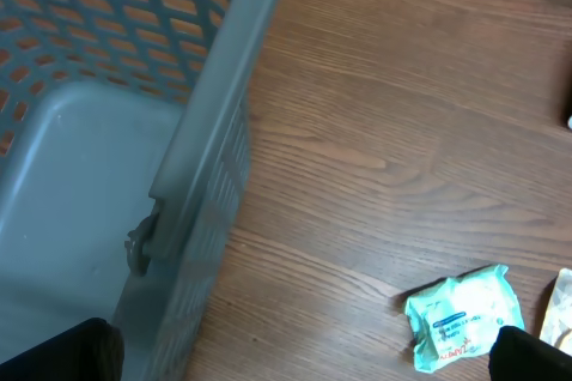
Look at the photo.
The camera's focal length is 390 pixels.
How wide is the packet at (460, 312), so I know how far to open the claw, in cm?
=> 7.4
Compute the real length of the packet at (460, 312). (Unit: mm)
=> 105
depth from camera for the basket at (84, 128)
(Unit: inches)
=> 15.7
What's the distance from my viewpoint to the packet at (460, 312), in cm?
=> 36.6
